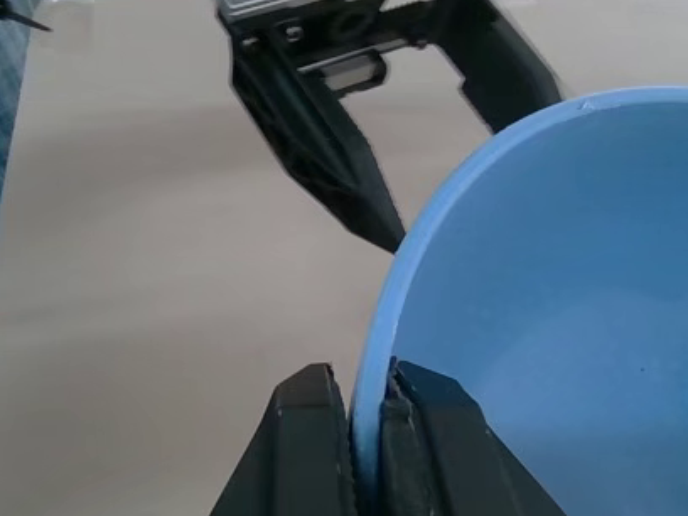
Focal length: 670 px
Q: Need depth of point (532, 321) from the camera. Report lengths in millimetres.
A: 131 millimetres
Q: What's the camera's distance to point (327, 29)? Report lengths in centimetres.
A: 19.6 centimetres
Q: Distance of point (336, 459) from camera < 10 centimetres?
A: yes
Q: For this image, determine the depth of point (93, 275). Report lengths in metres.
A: 0.327 metres
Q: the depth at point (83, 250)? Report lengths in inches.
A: 13.3 inches
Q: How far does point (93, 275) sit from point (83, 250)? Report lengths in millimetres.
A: 19 millimetres
